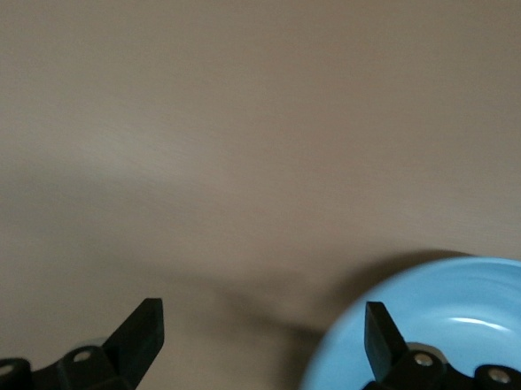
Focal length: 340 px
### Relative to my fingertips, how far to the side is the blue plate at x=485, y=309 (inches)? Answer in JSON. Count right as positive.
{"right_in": 5.1}

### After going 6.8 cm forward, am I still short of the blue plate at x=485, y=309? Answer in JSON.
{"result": false}

